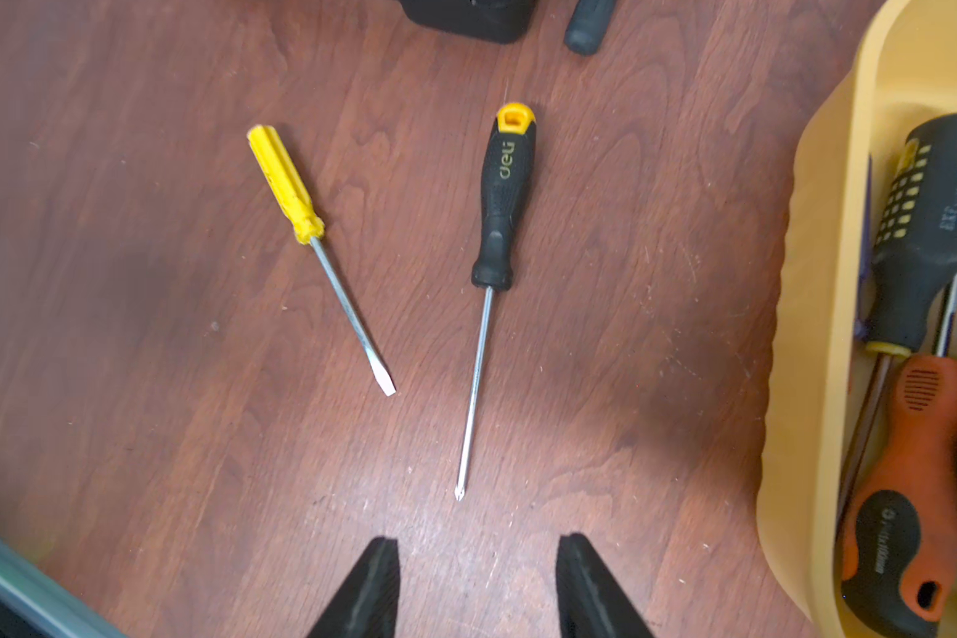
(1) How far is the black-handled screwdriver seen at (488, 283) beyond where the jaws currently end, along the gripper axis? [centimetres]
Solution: Approximately 13.4 centimetres.
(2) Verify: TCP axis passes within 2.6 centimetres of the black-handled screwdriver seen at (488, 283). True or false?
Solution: True
